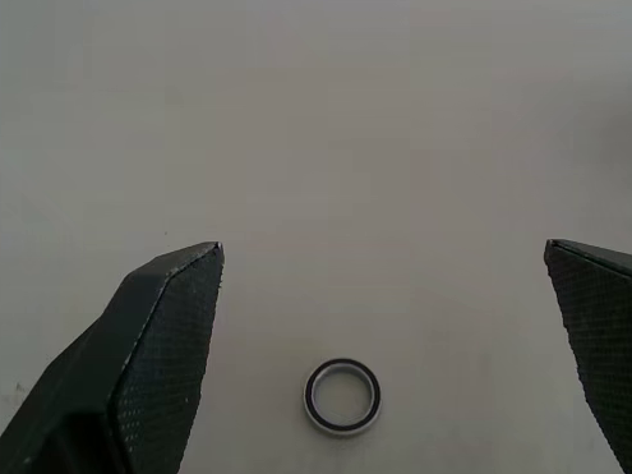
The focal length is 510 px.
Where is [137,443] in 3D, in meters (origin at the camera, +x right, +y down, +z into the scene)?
(-0.022, 0.025, 0.063)

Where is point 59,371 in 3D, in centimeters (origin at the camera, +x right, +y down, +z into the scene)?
(-3.1, 1.6, 6.3)

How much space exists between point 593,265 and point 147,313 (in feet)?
0.23

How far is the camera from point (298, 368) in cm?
13.8

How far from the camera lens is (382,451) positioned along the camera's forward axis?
12.4 cm

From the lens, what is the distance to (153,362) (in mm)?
68

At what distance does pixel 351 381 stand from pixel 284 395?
18 millimetres

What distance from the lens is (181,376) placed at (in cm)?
7.8

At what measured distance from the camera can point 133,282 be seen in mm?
75

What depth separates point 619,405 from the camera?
7.5 cm

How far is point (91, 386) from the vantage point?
0.06 m

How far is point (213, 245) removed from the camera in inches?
3.97

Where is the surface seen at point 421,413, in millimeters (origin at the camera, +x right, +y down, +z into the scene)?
(27, 44, 128)

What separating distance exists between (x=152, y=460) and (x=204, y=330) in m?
0.03

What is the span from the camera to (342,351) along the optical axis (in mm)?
141
